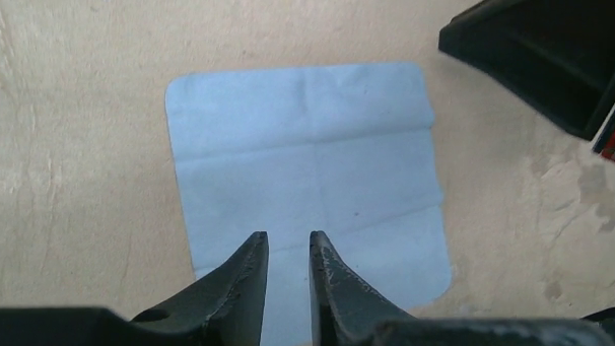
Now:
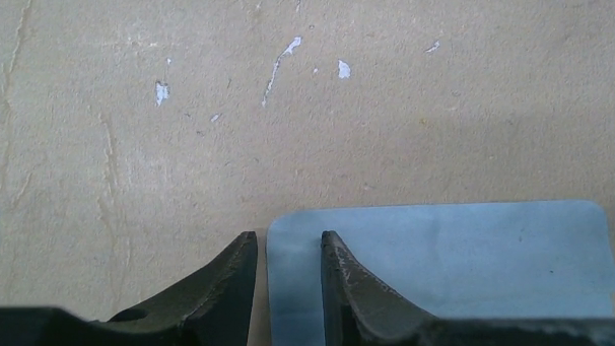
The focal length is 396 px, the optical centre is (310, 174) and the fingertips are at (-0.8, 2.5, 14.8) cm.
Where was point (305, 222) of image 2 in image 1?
[197, 86]
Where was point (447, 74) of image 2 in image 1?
out of view
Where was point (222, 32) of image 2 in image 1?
out of view
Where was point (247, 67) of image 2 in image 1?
out of view
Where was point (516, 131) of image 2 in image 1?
[355, 11]
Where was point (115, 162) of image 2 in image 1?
[9, 36]
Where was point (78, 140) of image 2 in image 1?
out of view
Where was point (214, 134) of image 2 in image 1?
[108, 10]
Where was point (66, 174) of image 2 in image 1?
out of view
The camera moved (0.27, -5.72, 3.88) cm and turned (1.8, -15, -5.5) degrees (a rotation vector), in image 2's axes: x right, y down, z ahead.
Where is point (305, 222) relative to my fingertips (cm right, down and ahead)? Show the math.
Same point in image 1: (197, 86)
Lens distortion: small
Corrected for the turn = (197, 86) rotated by (-1.8, 15, 5.5) degrees = (312, 97)
Parallax in y = 97 - 222 = -125 px
Pixels from centre = 97 - 174 = -77 px
Depth = (focal length × move down - pixels from centre × move ahead) / parallax = (396 × (-5.72) - (-77) × 3.88) / (-125) = (-2265.12 - (-298.76)) / (-125) = -1966.36 / (-125) = 15.7 cm
Right of the camera = (x - centre x) × depth / focal length = (305 - 310) × 15.7 / 396 = -0.2 cm
Down from the camera = (y - centre y) × depth / focal length = (222 - 174) × 15.7 / 396 = 1.9 cm
From the fingertips = (right, down, depth) - fingertips = (-0.2, 1.9, 15.7) - (-0.8, 2.5, 14.8) = (0.6, -0.6, 0.9) cm
Between the fingers? maybe
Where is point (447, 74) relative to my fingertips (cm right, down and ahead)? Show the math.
Same point in image 1: out of view, so can't triangulate
Estimated depth ≈ 15.6 cm
Right of the camera = (x - centre x) × depth / focal length = (447 - 310) × 15.6 / 396 = 5.4 cm
Down from the camera = (y - centre y) × depth / focal length = (74 - 174) × 15.6 / 396 = -3.9 cm
From the fingertips = (right, down, depth) - fingertips = (5.4, -3.9, 15.6) - (-0.8, 2.5, 14.8) = (6.2, -6.4, 0.8) cm
Between the fingers? no
